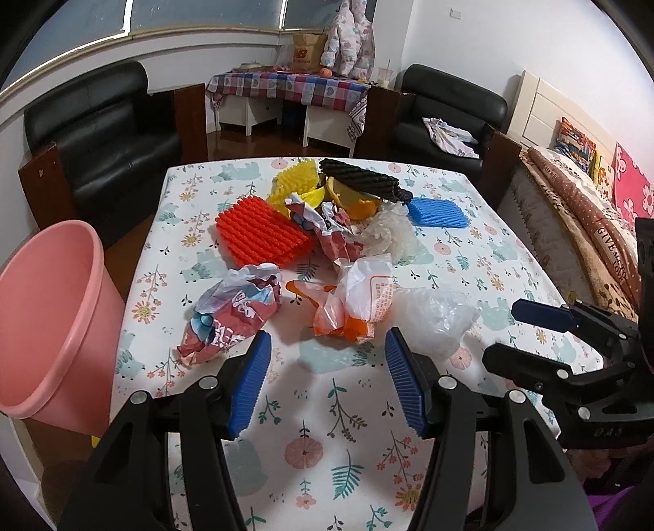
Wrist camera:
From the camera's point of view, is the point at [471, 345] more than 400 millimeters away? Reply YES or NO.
NO.

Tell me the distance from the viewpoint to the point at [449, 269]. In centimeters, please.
24.8 centimeters.

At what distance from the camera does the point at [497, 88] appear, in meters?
1.189 meters.

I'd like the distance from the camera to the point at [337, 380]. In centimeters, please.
15.7 centimeters.

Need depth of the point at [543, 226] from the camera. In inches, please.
26.2 inches.

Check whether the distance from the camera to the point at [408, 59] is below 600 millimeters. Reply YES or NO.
NO.

